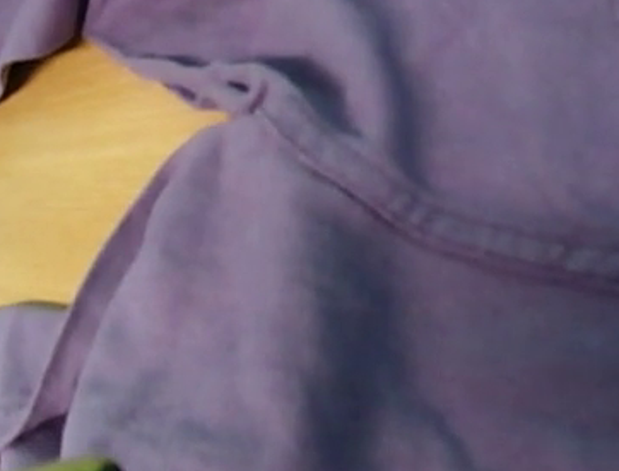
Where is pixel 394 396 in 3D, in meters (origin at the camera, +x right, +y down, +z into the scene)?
(0.022, 0.044, 0.191)

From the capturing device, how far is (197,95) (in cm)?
28.0

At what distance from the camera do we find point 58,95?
36.4cm

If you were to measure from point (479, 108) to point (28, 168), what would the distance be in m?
0.250

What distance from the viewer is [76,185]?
1.073 feet

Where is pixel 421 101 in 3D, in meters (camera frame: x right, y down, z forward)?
(0.035, -0.042, 0.224)

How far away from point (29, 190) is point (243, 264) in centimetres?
18.9

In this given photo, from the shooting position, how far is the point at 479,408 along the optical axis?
0.182 meters

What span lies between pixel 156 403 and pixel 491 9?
16.3cm

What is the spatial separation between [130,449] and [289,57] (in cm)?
14.4

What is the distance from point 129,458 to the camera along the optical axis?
0.199 m

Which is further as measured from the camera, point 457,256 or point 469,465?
point 457,256

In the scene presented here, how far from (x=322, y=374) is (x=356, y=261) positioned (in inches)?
1.35

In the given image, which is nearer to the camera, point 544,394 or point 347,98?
point 544,394

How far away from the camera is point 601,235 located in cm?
17.9

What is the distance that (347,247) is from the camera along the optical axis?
0.207 meters

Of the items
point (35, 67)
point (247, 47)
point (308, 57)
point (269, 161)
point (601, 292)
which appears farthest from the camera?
point (35, 67)

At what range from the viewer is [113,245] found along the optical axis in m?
0.261

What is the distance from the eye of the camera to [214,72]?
0.871 ft

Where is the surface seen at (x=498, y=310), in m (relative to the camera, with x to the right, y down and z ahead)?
(0.050, 0.021, 0.188)

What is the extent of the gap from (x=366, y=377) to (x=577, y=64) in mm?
109

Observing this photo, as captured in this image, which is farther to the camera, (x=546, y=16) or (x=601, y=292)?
(x=546, y=16)

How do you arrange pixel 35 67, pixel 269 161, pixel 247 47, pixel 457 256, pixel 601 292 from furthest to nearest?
pixel 35 67 → pixel 247 47 → pixel 269 161 → pixel 457 256 → pixel 601 292
